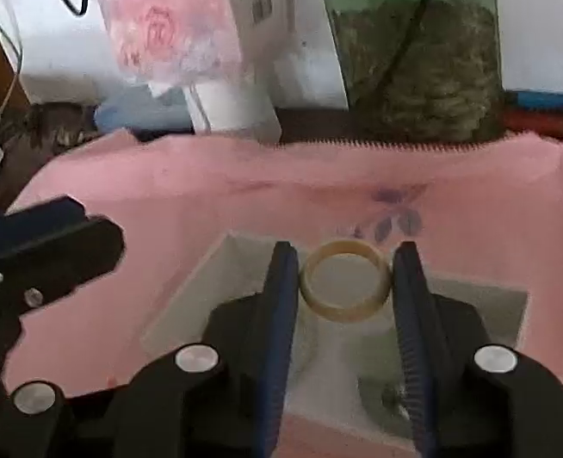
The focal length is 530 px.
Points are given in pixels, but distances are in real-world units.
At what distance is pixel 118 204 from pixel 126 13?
0.164 meters

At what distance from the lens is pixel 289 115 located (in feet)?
1.613

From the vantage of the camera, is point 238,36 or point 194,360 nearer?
point 194,360

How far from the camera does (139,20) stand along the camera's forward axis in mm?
366

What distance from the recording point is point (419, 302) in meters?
0.097

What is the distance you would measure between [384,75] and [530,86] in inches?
5.86

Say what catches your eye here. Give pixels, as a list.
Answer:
- box (486,306)
- pale ring (346,281)

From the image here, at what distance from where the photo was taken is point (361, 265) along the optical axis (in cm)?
14.0

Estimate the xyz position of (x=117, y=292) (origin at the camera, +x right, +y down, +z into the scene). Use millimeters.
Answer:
(-120, 49, 375)

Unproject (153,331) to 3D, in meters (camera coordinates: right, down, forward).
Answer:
(-0.071, 0.058, 0.283)

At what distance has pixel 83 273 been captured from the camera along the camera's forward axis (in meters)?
0.154

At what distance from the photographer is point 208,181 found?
0.416 metres

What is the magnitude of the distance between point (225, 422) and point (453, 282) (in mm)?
202

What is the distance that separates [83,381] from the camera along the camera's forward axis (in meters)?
0.324

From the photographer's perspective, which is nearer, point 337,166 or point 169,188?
point 337,166

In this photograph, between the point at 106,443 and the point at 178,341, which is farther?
the point at 178,341

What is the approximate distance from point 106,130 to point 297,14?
0.247m

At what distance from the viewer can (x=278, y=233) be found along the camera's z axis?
374 millimetres
